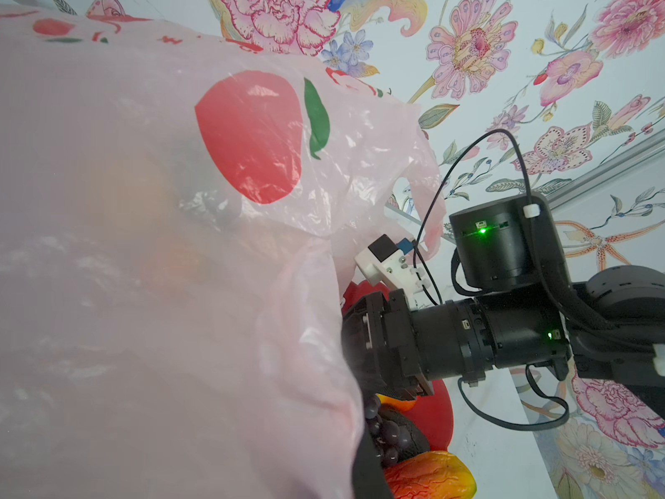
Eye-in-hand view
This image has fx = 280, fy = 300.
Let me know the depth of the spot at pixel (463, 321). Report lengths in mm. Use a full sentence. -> The spot at pixel (463, 321) sits 223 mm from the camera.
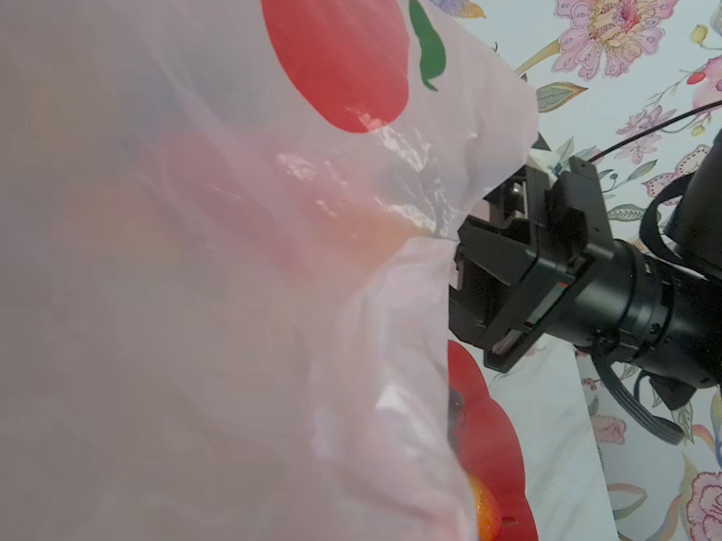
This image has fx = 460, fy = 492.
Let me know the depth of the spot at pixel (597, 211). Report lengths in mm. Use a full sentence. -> The spot at pixel (597, 211) sits 192 mm from the camera.
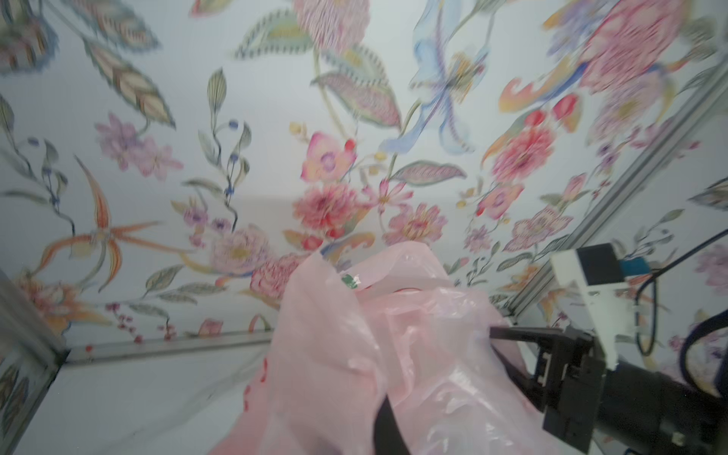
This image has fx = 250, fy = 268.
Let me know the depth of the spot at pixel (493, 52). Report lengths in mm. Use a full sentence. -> The spot at pixel (493, 52) sits 386 mm from the camera.
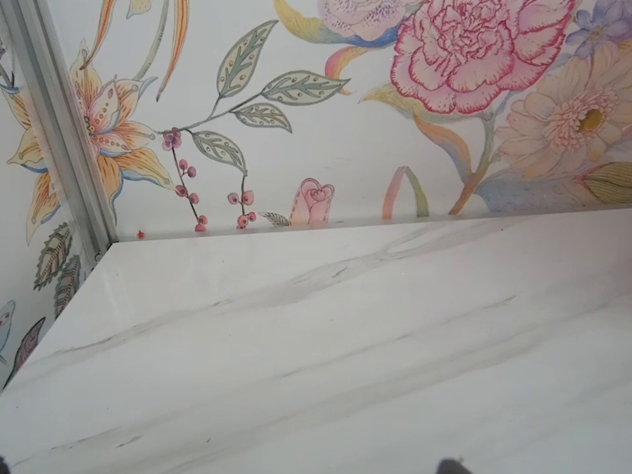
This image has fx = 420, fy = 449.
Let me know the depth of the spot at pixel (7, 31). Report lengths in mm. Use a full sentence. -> The spot at pixel (7, 31) sits 383 mm from the camera.
